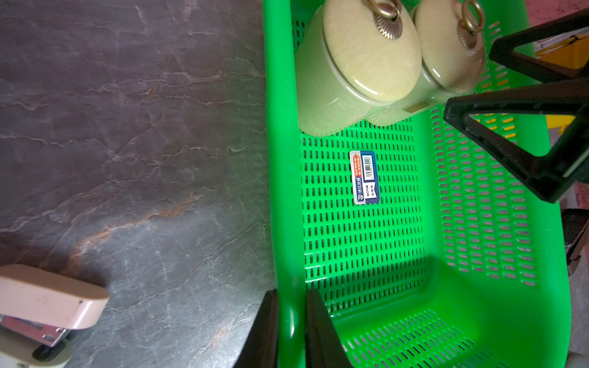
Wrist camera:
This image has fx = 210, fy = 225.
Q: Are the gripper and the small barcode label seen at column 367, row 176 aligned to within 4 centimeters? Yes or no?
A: no
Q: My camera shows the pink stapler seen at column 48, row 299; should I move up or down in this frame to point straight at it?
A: down
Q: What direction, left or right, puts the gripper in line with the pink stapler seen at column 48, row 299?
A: left
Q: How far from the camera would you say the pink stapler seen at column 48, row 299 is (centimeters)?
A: 11.5 centimeters
